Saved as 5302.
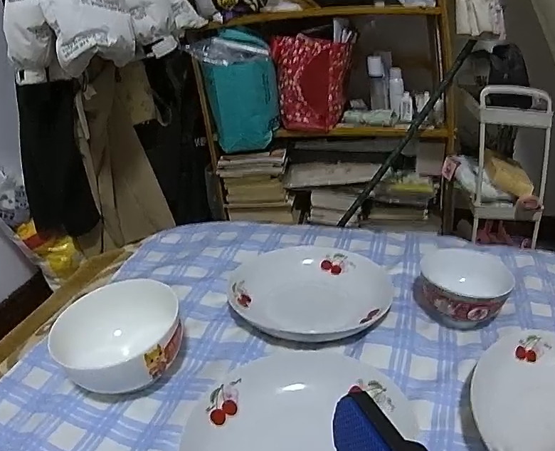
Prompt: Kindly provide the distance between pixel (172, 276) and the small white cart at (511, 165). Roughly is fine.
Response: 89 centimeters.

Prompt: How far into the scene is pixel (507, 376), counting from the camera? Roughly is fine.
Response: 37 centimeters.

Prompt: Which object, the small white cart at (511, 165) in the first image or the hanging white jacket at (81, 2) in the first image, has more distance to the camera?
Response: The small white cart.

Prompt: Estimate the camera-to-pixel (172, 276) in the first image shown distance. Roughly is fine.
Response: 56 centimeters.

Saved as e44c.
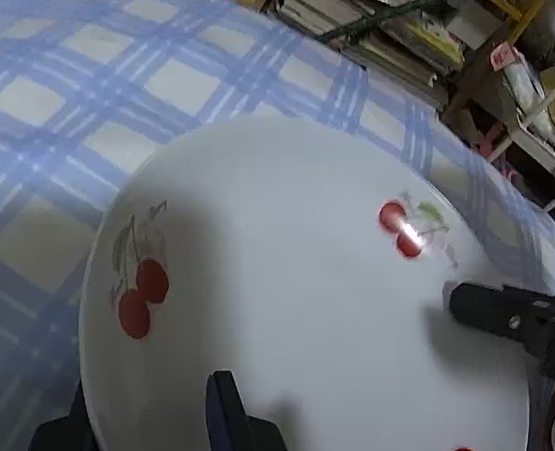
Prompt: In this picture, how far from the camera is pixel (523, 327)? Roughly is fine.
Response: 15 centimeters.

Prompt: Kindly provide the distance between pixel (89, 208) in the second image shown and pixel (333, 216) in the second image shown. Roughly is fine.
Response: 10 centimeters.

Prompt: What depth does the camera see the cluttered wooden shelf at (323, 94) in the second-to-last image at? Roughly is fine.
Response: 113 centimeters.

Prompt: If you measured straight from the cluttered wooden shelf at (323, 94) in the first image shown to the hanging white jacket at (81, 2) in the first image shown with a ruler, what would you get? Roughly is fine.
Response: 64 centimeters.

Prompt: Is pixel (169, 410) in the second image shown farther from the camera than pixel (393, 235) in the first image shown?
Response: Nope.

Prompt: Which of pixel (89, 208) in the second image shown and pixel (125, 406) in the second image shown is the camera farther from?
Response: Pixel (89, 208) in the second image shown.

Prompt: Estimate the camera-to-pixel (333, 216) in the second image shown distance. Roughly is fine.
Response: 19 centimeters.

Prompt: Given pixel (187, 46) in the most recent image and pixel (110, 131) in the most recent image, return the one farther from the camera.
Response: Pixel (187, 46) in the most recent image.

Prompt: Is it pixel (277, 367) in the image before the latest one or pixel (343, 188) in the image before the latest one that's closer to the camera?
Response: Pixel (277, 367) in the image before the latest one.

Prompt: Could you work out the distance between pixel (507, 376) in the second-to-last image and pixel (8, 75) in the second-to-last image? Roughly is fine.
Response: 143 centimeters.

